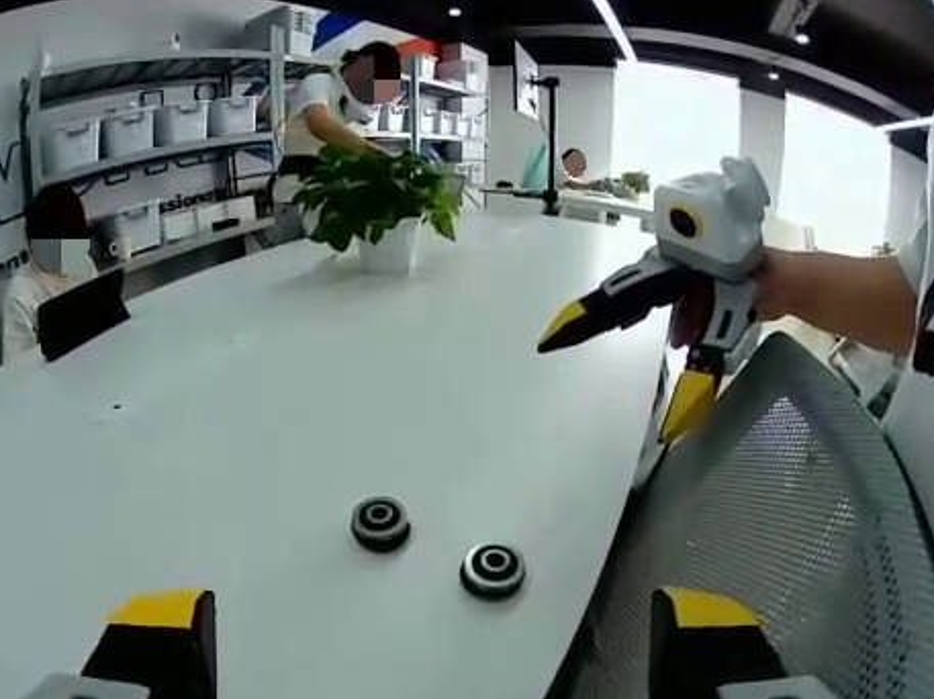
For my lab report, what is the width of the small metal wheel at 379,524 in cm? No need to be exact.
4
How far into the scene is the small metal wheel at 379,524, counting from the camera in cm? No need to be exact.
30
